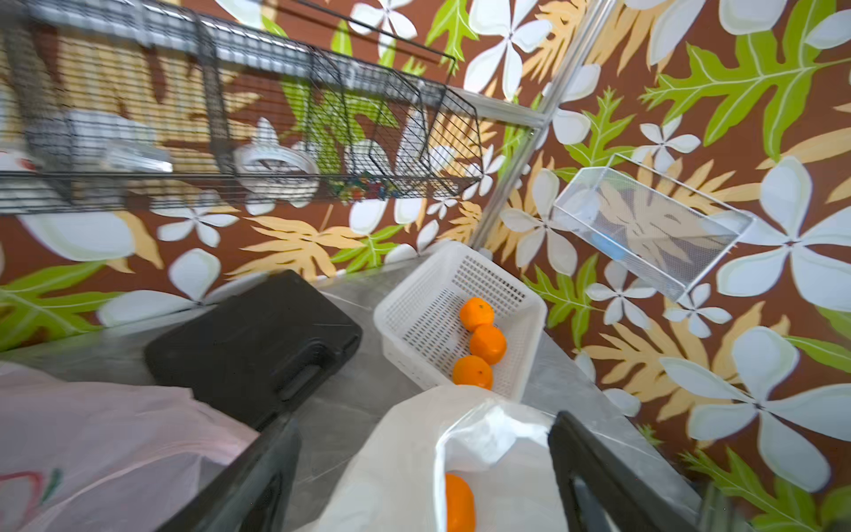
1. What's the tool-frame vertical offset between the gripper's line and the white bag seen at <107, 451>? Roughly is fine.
Moving 15 centimetres down aligns it.
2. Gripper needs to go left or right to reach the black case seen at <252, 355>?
It's left for the black case seen at <252, 355>.
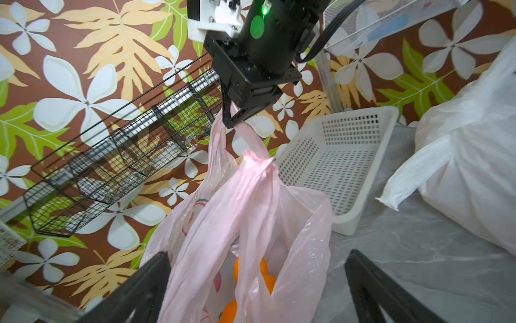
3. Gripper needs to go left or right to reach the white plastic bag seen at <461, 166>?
It's right for the white plastic bag seen at <461, 166>.
